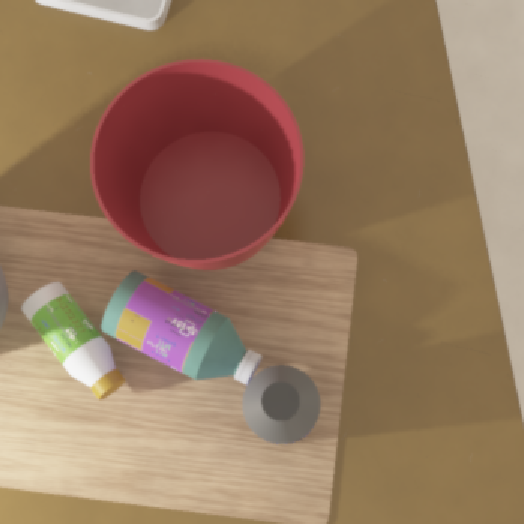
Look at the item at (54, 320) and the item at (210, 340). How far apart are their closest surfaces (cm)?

About 0.5 cm.

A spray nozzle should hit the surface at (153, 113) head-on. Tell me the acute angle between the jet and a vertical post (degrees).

About 81°.

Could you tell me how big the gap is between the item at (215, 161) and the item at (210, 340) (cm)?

About 2.2 cm.

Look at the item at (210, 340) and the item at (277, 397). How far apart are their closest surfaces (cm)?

About 0.6 cm.

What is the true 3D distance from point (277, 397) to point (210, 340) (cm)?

About 11.6 cm.

